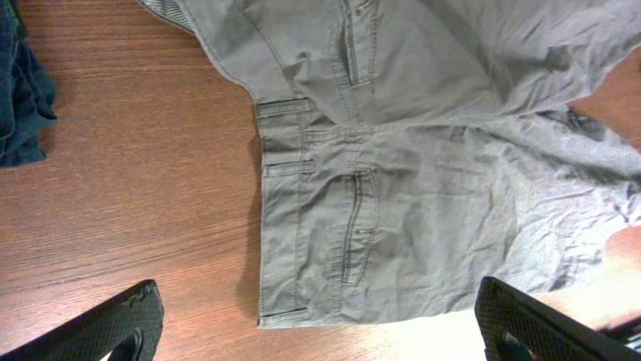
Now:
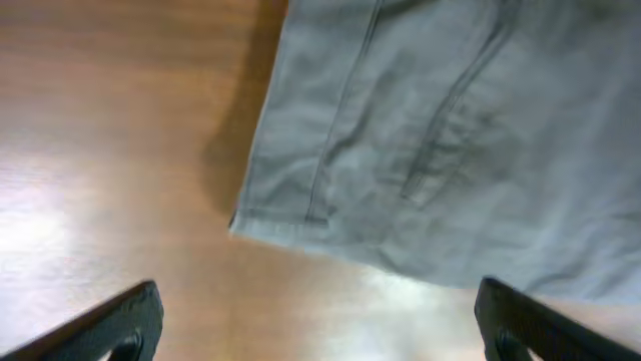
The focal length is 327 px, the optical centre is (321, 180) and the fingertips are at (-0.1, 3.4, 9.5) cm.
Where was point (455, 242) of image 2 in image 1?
[383, 296]
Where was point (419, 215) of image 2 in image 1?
[356, 288]
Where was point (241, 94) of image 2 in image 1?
[249, 261]
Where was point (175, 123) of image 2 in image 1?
[220, 282]
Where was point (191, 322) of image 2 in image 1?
out of view
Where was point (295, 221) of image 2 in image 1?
[290, 312]
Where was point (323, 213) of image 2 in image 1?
[303, 304]
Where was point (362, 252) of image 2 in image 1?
[332, 318]
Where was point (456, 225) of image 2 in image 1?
[379, 287]
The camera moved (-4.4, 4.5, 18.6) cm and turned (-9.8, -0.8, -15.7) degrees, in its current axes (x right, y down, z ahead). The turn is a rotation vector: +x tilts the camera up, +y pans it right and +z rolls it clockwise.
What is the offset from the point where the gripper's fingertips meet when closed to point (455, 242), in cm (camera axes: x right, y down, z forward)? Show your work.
In image 1: (383, 296)
Lens distortion: small
Corrected for the turn = (383, 296) rotated by (9.8, 0.8, 15.7) degrees = (360, 249)
Disparity in x = 360 - 455 = -95 px
Pixels from centre = 360 - 321 = 39 px
Depth = (focal length * move right - pixels from centre * move ahead) / disparity = (327 * (-4.4) - 39 * 18.6) / (-95) = (-1438.8 - 725.4) / (-95) = -2164.2 / (-95) = 22.8 cm
Right of the camera = (x - centre x) * depth / focal length = (455 - 321) * 22.8 / 327 = 9.3 cm
Down from the camera = (y - centre y) * depth / focal length = (242 - 180) * 22.8 / 327 = 4.3 cm
From the fingertips = (right, down, depth) - fingertips = (9.3, 4.3, 22.8) - (-0.1, 3.4, 9.5) = (9.4, 0.9, 13.3) cm
Between the fingers? no
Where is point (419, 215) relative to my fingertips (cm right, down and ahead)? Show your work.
In image 1: (356, 288)
Lens distortion: small
Corrected for the turn = (356, 288) rotated by (9.8, 0.8, 15.7) degrees = (337, 235)
Disparity in x = 337 - 419 = -82 px
Pixels from centre = 337 - 321 = 16 px
Depth = (focal length * move right - pixels from centre * move ahead) / disparity = (327 * (-4.4) - 16 * 18.6) / (-82) = (-1438.8 - 297.6) / (-82) = -1736.4 / (-82) = 21.2 cm
Right of the camera = (x - centre x) * depth / focal length = (419 - 321) * 21.2 / 327 = 6.4 cm
Down from the camera = (y - centre y) * depth / focal length = (215 - 180) * 21.2 / 327 = 2.3 cm
From the fingertips = (right, down, depth) - fingertips = (6.4, 2.3, 21.2) - (-0.1, 3.4, 9.5) = (6.5, -1.1, 11.7) cm
Between the fingers? no
